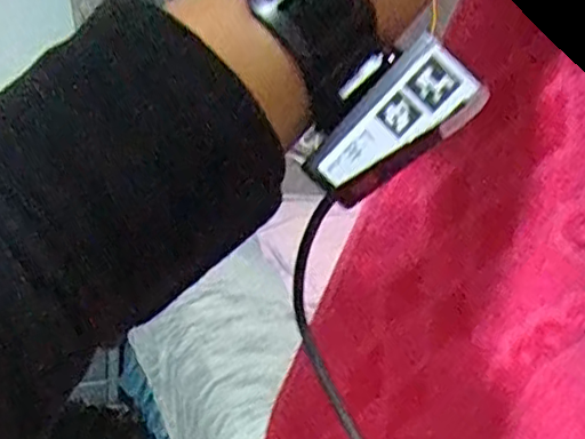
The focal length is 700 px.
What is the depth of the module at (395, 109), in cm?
26.5
